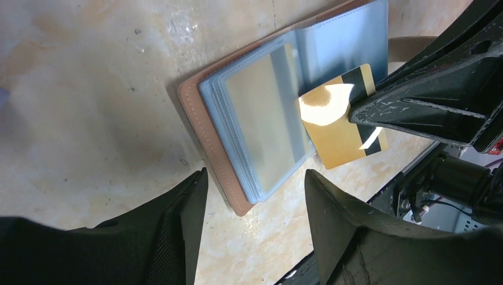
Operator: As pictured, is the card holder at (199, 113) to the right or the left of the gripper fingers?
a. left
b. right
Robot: a
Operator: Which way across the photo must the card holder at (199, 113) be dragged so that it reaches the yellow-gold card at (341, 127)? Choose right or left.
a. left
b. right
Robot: b
